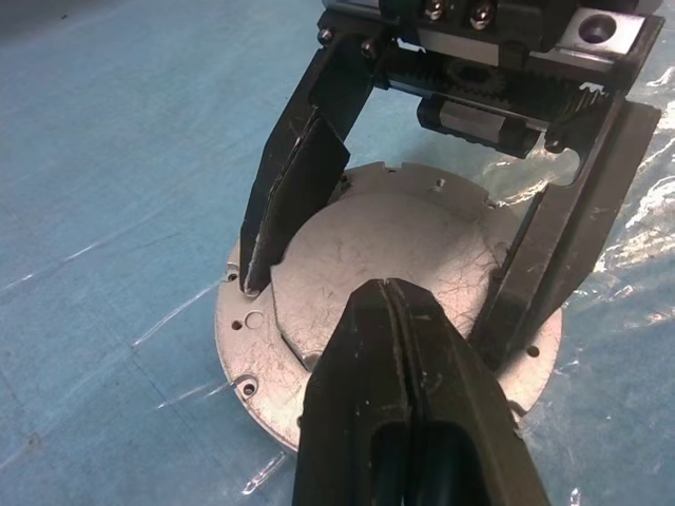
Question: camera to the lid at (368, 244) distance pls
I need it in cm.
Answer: Approx. 11.9 centimetres

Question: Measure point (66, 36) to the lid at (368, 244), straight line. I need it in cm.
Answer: Approx. 32.7 centimetres

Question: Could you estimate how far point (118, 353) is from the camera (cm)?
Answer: Approx. 14.9 centimetres

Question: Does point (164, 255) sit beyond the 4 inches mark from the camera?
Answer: Yes

